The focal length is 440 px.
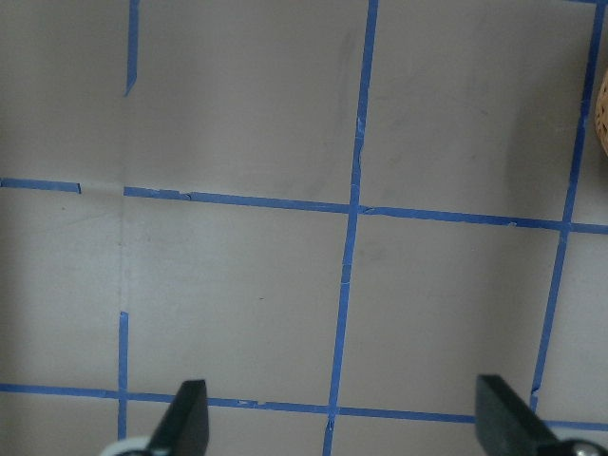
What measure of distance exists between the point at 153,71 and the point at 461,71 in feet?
1.056

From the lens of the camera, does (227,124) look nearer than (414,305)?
Yes

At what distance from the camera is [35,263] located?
49.3 cm

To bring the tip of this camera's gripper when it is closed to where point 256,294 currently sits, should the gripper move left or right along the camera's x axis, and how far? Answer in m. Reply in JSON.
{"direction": "left", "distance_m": 0.067}

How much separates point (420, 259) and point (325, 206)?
4.84 inches

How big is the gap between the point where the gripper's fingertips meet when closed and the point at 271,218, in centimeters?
33.7

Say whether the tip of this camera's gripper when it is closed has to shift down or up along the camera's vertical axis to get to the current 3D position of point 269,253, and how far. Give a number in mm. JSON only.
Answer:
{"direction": "up", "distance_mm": 30}

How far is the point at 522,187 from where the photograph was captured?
484mm

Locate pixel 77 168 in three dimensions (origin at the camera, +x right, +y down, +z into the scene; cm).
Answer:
(-24.6, -6.4, 47.6)

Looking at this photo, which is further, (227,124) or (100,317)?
(100,317)

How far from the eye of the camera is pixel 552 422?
53.1cm

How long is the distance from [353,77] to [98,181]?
0.296 m

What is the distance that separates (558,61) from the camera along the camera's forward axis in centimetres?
46.3

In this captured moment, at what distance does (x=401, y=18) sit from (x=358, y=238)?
234 mm

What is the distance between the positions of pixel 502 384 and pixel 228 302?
397mm

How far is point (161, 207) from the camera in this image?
1.586 feet

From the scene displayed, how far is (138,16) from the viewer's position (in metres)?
0.451

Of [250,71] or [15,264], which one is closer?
[250,71]

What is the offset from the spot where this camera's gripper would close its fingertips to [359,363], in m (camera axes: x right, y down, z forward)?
(0.051, 0.100, 0.355)

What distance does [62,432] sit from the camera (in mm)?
526

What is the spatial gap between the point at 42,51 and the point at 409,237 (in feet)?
1.432

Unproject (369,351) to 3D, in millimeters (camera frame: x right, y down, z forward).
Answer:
(73, 143, 513)

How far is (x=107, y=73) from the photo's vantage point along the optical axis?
46.0 centimetres

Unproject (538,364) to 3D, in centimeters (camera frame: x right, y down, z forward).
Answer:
(27.3, 16.1, 51.9)

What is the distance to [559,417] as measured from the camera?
1.740ft
